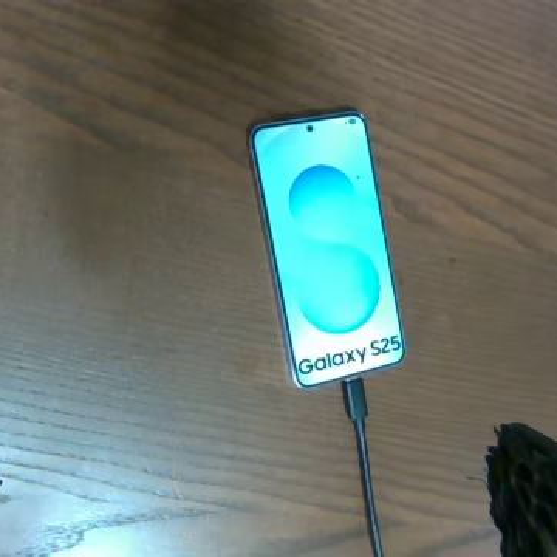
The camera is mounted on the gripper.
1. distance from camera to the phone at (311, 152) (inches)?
10.8
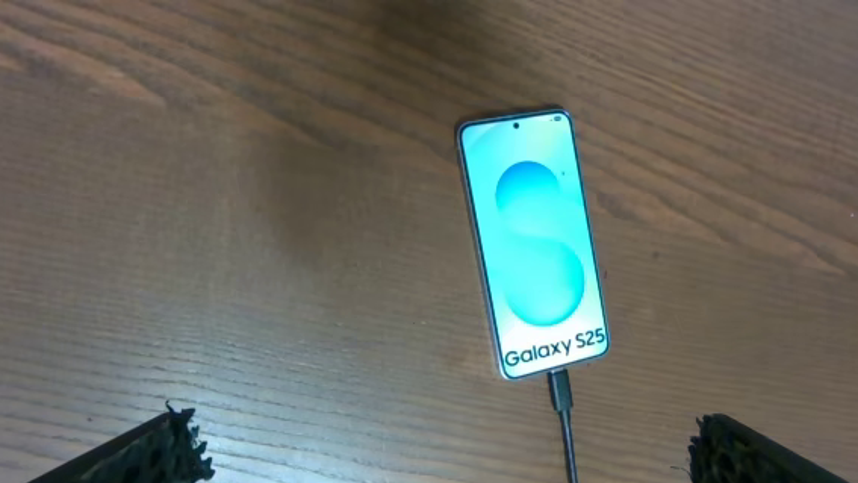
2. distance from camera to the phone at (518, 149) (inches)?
10.8
